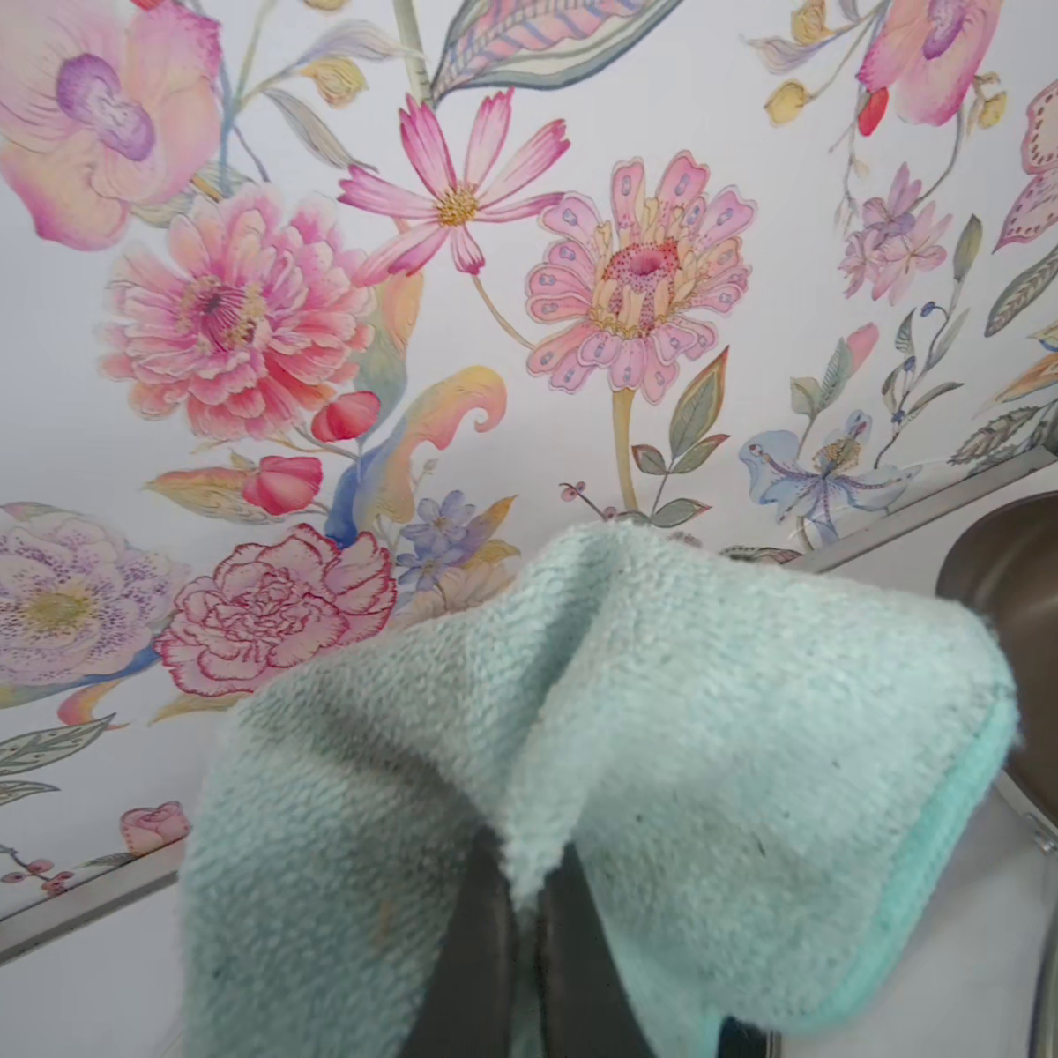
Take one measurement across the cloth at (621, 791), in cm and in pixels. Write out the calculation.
Actual span ~ 12.3 cm
Edges: (204, 791), (985, 791)
Span in pixels = 985 - 204 = 781 px
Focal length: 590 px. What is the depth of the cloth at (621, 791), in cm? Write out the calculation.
Distance from the camera = focal length * actual span / span in pixels = 590 * 12.3 / 781 = 9.3 cm
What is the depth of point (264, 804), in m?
0.090
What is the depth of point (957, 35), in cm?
32.1
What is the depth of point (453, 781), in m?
0.086
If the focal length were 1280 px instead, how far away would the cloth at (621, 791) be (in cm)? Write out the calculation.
Distance from the camera = focal length * actual span / span in pixels = 1280 * 12.3 / 781 = 20.2 cm
